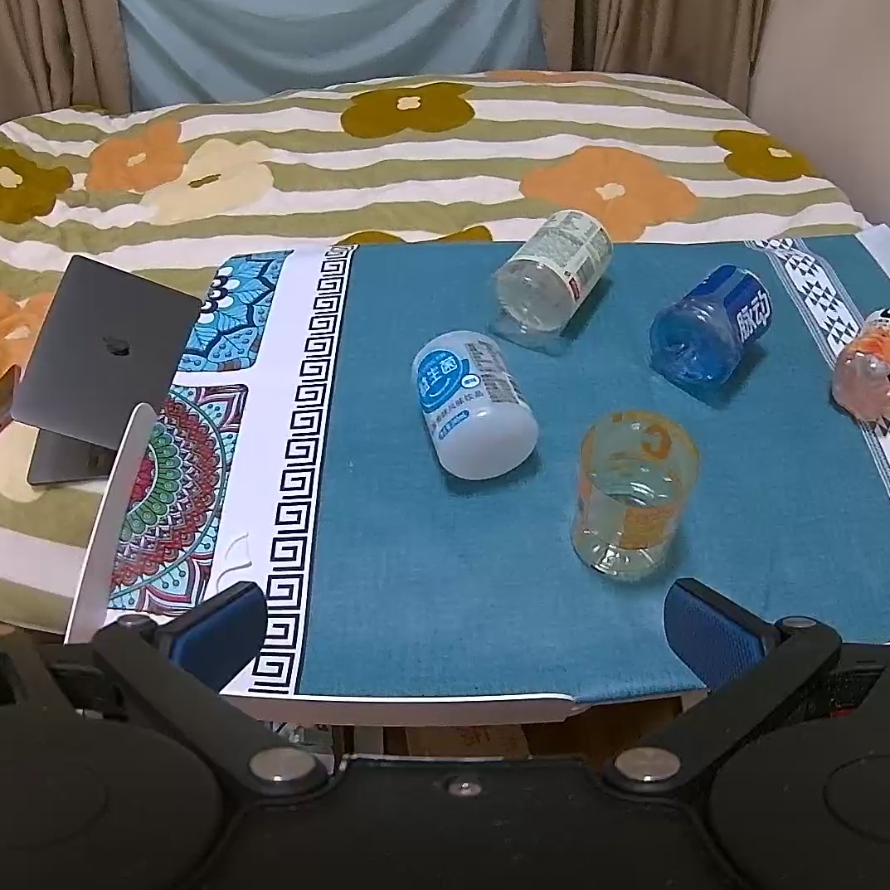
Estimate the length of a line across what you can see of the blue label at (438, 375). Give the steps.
Physical size ≈ 3.3 cm
Edges: (419, 395), (457, 357)
Apparent size = √((457 − 419)² + (395 − 357)²) = 54 px
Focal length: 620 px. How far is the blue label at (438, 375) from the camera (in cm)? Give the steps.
Depth = focal length × physical size ÷ apparent size = 620 × 3.3 ÷ 54 = 37.9 cm
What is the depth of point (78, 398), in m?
0.589
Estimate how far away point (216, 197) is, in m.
0.949
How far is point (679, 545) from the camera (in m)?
0.350
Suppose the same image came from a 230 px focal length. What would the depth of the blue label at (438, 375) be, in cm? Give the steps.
Depth = focal length × physical size ÷ apparent size = 230 × 3.3 ÷ 54 = 14.1 cm
